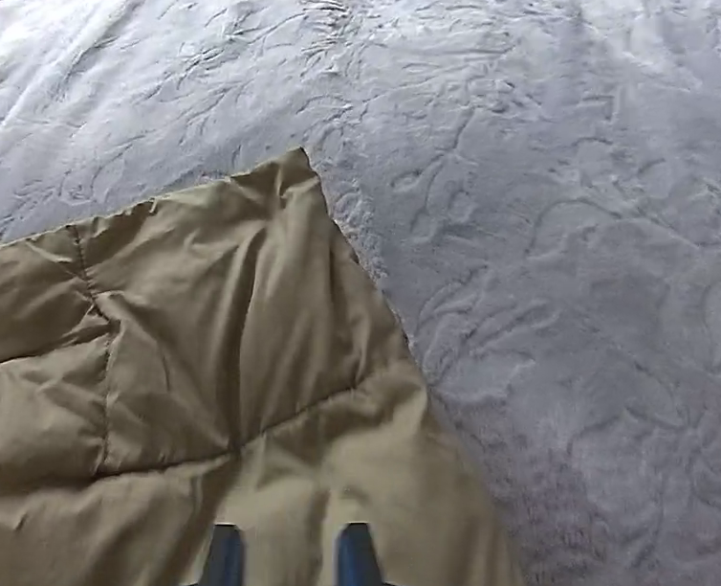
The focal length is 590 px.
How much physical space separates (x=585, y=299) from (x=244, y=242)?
0.441ft

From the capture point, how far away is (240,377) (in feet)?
0.515

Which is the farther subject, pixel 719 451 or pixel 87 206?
pixel 87 206

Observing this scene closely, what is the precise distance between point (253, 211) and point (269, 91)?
159mm

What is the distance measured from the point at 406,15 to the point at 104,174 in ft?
0.704

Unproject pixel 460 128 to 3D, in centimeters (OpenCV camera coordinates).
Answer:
(5.1, -8.3, 28.6)

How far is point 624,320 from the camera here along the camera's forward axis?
0.217 m

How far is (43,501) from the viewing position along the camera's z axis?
126 mm

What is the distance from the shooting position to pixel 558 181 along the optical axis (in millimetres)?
260

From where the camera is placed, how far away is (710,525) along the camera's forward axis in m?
0.169

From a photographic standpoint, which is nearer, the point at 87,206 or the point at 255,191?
the point at 255,191

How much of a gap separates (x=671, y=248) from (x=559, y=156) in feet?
0.228

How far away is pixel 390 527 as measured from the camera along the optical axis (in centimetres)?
13.1

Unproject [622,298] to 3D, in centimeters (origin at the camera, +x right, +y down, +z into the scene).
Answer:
(10.6, -0.1, 22.2)

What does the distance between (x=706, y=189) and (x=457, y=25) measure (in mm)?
181

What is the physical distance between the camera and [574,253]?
237 mm

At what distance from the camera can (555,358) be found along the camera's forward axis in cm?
21.1

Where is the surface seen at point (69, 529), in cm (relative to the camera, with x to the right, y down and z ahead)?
(-7.1, 5.6, 12.2)

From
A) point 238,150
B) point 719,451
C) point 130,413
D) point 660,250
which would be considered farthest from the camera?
point 238,150

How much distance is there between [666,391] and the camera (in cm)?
19.9

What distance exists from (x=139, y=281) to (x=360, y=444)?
0.276ft

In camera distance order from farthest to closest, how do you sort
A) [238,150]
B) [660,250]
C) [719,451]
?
[238,150], [660,250], [719,451]

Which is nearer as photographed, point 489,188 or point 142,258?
point 142,258
